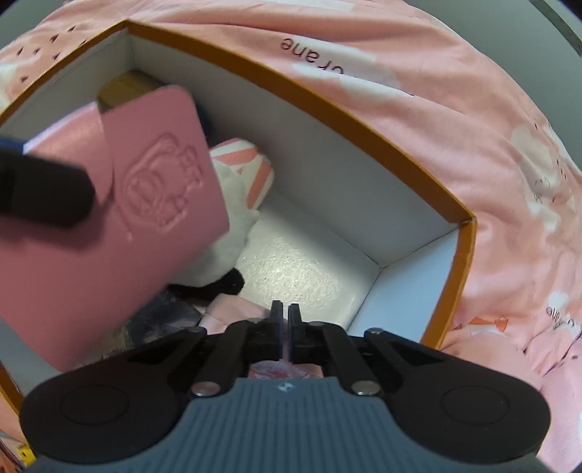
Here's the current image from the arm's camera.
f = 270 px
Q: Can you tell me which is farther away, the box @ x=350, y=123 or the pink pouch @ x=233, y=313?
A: the pink pouch
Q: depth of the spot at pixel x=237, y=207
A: around 15.7 cm
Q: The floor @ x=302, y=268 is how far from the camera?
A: around 20.9 cm
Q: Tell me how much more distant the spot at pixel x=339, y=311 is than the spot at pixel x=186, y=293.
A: around 3.5 cm
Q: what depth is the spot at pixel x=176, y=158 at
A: around 8.8 cm
